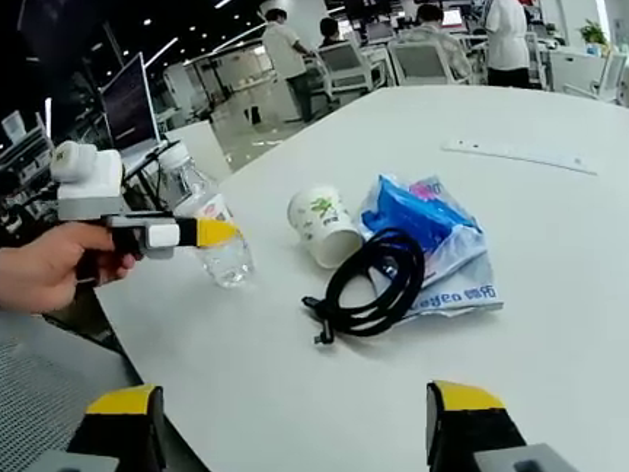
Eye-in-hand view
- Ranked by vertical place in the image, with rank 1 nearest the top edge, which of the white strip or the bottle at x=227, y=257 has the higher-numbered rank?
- The bottle
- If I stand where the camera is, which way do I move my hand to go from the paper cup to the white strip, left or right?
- Right
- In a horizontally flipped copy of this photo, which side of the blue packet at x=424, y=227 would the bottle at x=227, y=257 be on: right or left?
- Right
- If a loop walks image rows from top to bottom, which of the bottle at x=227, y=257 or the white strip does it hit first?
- The white strip
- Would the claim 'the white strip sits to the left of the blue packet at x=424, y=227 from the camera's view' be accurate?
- No
